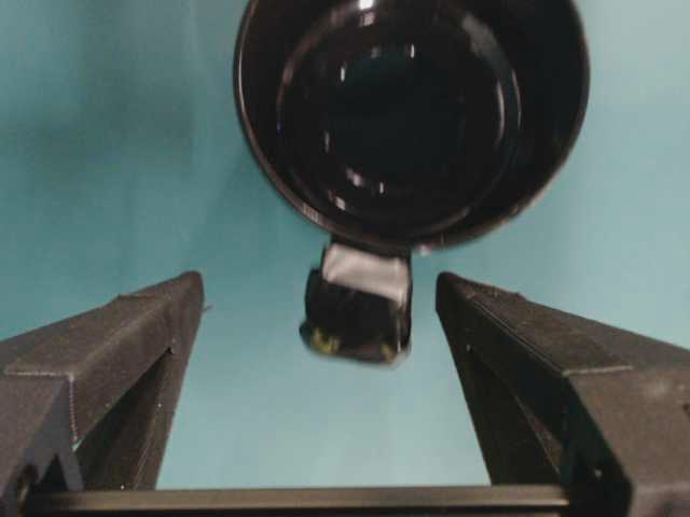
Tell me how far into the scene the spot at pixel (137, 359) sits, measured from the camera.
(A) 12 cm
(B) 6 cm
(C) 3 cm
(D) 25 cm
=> (A) 12 cm
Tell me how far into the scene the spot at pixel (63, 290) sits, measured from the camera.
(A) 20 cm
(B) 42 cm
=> (A) 20 cm
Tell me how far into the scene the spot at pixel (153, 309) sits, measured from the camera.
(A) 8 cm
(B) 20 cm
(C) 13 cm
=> (C) 13 cm
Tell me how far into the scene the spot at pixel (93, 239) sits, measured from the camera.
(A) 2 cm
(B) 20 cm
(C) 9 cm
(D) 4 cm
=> (B) 20 cm
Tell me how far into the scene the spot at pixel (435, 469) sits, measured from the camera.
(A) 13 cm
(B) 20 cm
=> (B) 20 cm
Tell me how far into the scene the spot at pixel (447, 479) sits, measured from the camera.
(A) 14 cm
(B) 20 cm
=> (B) 20 cm
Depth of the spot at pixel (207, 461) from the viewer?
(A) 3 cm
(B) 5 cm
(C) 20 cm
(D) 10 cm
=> (C) 20 cm
